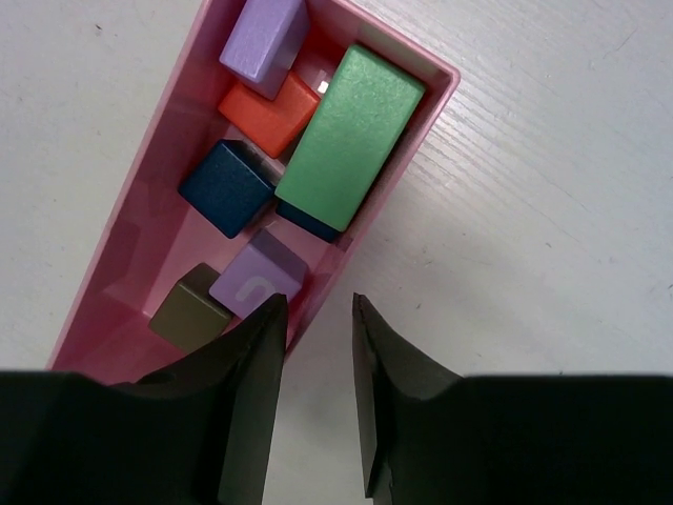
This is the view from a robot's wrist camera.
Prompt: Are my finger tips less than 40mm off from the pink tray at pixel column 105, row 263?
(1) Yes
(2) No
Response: 2

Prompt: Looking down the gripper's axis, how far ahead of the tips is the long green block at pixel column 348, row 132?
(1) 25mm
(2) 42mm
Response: 2

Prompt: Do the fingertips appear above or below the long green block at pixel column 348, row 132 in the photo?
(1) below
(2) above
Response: 1

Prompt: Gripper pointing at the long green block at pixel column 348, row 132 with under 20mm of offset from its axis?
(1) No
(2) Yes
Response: 1

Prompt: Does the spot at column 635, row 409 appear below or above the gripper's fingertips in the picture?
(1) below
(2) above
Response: 1

